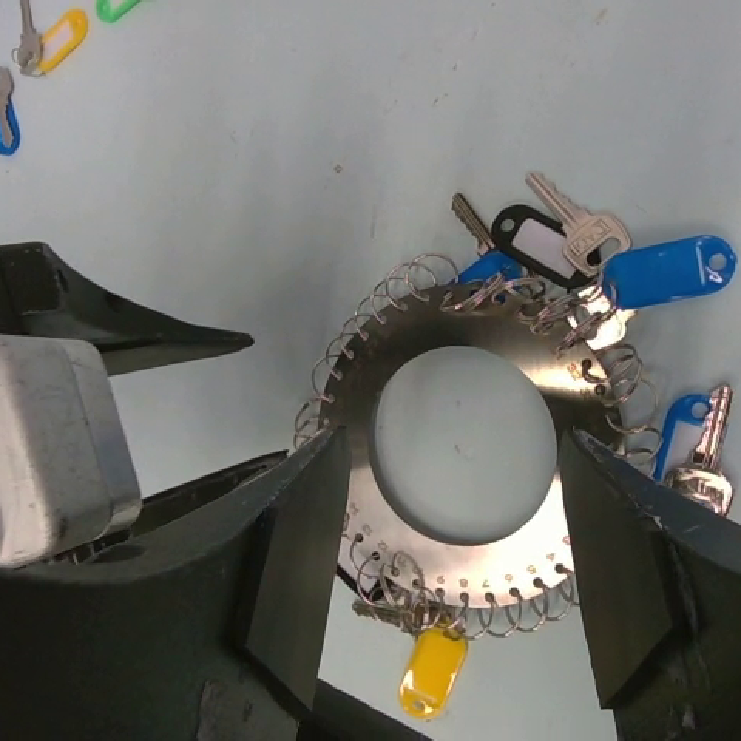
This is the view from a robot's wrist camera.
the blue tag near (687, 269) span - 4.4 cm
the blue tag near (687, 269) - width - 2.1 cm
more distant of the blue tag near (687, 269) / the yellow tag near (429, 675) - The yellow tag
